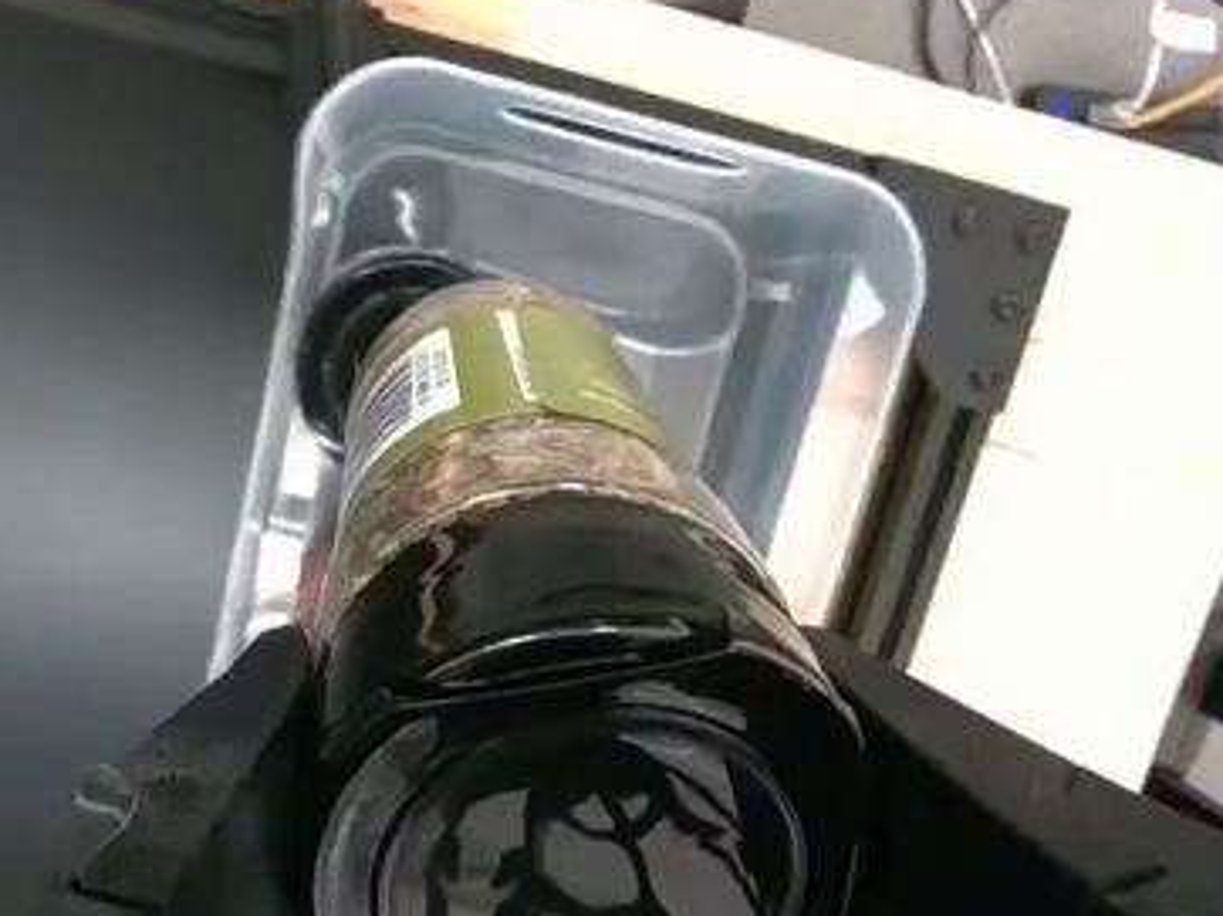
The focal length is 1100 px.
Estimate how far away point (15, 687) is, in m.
0.324
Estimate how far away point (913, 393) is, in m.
0.327
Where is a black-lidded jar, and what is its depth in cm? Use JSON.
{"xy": [592, 745], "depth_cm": 7.7}
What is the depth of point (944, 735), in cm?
8.1
